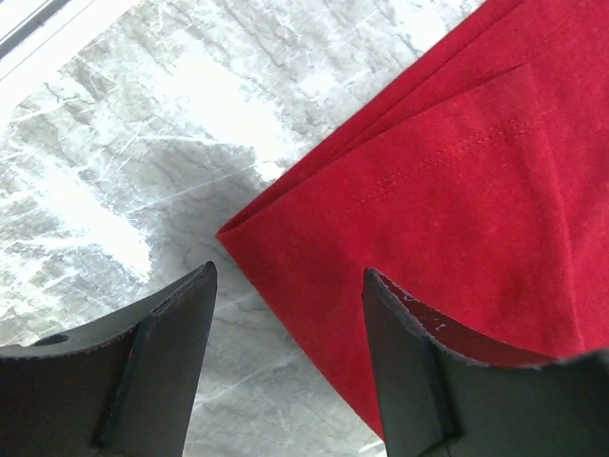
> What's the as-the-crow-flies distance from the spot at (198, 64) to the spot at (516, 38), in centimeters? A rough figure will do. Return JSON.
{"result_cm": 14}
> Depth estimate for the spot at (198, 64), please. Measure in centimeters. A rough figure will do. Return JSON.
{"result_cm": 14}
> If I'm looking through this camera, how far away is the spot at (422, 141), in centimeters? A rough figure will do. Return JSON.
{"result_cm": 16}
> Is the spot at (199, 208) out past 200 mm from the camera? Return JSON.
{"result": false}
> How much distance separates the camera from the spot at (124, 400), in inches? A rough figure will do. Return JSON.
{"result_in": 3}
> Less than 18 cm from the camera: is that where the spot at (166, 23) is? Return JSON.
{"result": true}
